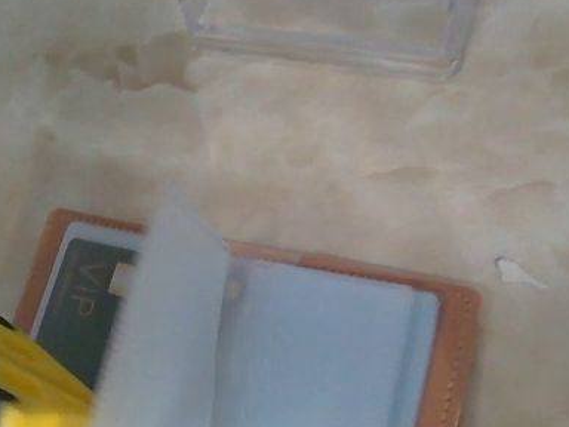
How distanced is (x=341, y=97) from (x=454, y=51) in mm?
41

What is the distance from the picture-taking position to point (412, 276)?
17.9 cm

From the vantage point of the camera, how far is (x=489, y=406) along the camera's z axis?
0.159 m

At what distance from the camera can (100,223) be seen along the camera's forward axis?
0.221 m

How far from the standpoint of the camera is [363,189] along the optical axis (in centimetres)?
19.5

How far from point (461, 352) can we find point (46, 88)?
0.202 meters

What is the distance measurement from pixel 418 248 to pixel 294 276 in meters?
0.040

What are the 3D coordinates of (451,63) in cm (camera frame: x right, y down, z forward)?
(5.7, -5.1, 20.0)

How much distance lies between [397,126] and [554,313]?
0.260 ft

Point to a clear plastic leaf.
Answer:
(166, 338)

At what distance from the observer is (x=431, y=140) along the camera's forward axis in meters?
0.194

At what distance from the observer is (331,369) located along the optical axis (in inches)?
6.57

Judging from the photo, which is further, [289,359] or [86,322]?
[86,322]

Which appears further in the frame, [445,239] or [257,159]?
[257,159]

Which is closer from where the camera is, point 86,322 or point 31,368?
point 31,368

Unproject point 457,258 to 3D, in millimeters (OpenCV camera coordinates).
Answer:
(53, 14, 177)

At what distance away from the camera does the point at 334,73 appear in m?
0.215

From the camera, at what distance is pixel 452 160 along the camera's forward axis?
0.619ft
